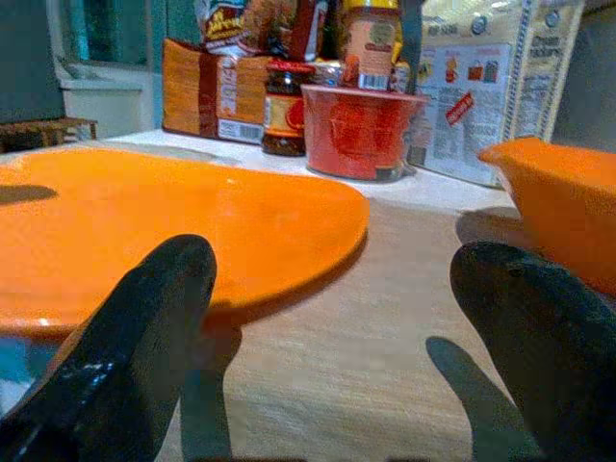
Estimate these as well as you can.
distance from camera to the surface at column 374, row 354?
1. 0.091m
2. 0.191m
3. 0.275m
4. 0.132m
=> 4
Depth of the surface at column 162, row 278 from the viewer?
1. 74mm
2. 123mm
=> 1
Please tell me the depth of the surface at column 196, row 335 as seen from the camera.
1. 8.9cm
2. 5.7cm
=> 1
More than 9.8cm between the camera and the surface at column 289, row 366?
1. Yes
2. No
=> 1
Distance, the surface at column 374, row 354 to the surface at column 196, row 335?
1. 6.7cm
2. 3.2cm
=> 1
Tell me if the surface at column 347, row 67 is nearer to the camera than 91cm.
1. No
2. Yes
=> 2
